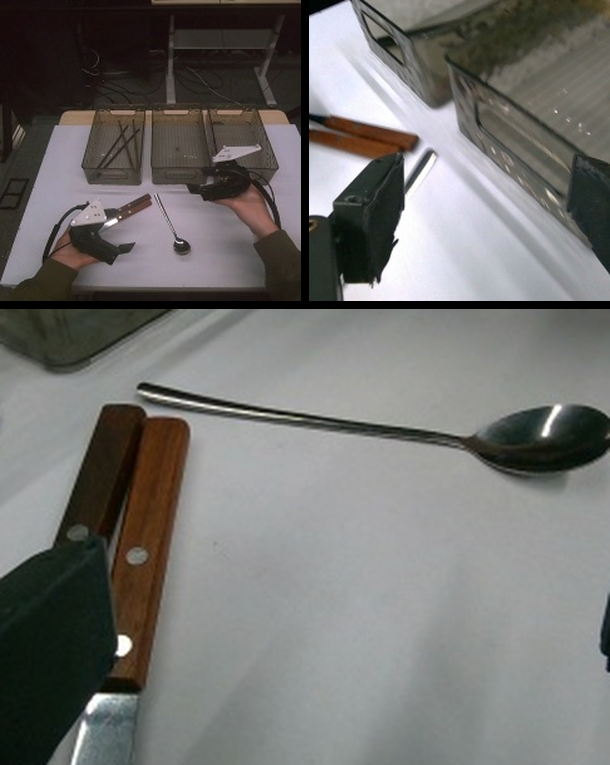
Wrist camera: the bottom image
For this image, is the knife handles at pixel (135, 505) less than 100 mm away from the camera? Nope
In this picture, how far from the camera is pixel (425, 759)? 129 mm
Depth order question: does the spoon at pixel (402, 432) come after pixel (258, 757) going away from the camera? Yep
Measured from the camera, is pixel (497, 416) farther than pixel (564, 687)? Yep
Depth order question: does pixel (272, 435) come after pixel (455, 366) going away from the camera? Nope
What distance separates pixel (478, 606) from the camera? 158 mm
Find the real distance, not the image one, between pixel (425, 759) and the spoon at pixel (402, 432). 124 mm
